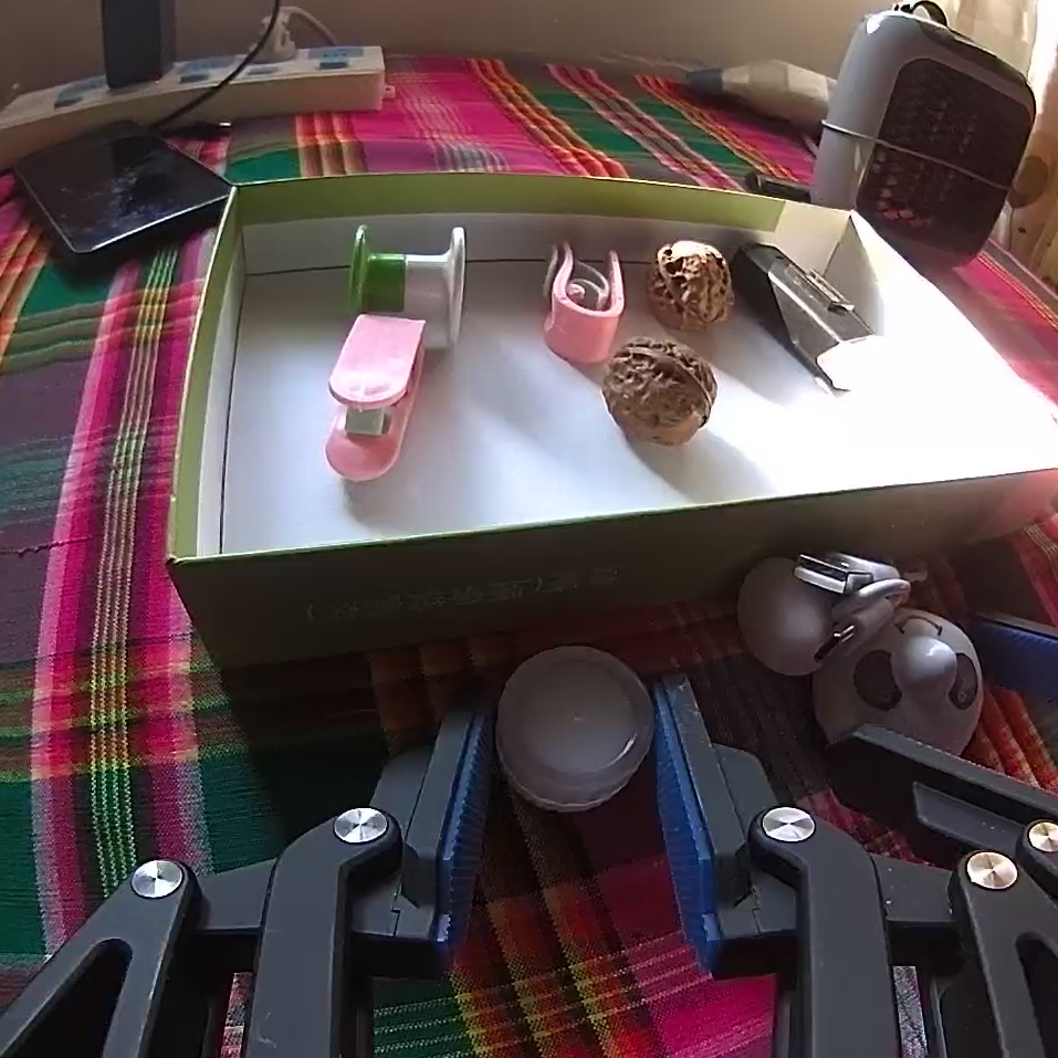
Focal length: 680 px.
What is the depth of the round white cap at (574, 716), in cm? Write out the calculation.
Physical span ≈ 3.0 cm
Opposite edges: (574, 646), (574, 813)
Span in pixels = 813 − 646 = 167 px
Depth = focal length × physical span / span in pixels = 680 × 3.0 / 167 = 12.2 cm
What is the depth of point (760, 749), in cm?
13.5
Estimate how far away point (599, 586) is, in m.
0.136
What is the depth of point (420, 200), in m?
0.202
